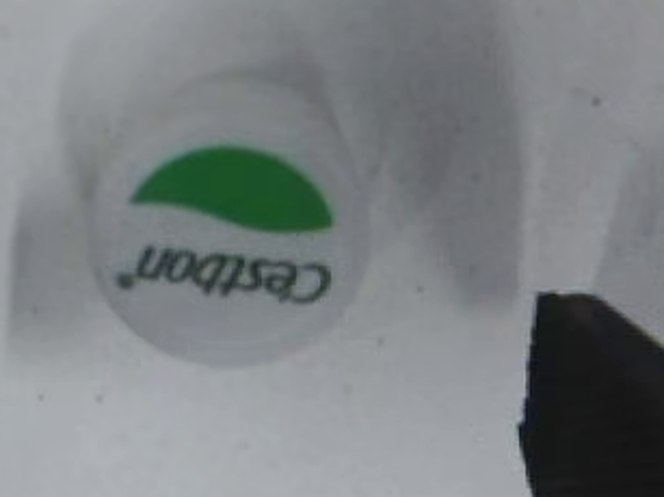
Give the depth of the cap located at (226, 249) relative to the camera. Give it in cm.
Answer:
11.0 centimeters.
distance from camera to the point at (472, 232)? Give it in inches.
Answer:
4.9 inches.
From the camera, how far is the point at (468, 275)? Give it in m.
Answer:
0.126 meters.
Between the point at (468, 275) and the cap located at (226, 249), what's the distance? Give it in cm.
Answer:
3.1 centimeters.
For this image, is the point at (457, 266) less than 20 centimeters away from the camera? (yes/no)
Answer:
Yes.
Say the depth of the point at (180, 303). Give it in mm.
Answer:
113 millimeters.
